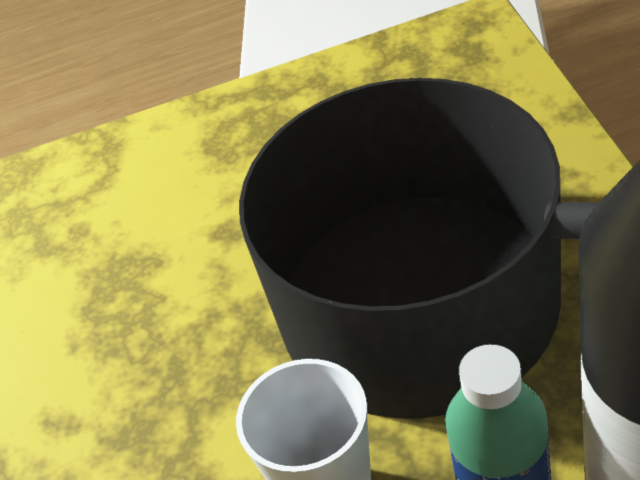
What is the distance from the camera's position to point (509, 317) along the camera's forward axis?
686 mm

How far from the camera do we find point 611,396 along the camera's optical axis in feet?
1.73

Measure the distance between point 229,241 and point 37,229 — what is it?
0.536 feet

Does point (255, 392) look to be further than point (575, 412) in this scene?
No

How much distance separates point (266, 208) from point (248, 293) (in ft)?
0.28

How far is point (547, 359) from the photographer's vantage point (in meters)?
0.75

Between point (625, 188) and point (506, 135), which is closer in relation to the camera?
point (625, 188)

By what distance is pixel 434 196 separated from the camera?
0.85 m

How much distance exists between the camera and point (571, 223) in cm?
67.1

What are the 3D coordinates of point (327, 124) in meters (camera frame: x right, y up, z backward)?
(0.005, 0.079, -0.793)

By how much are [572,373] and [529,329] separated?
49mm

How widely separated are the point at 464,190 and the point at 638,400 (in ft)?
1.13

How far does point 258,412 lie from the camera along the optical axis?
2.174 ft

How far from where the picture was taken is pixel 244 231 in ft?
2.33

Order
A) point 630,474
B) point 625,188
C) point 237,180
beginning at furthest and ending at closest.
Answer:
point 237,180 > point 630,474 > point 625,188

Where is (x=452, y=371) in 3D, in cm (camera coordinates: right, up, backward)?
(8.0, -8.0, -69.9)

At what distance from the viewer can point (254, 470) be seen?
731mm

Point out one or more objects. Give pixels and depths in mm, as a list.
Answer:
- pot [410, 235]: 835 mm
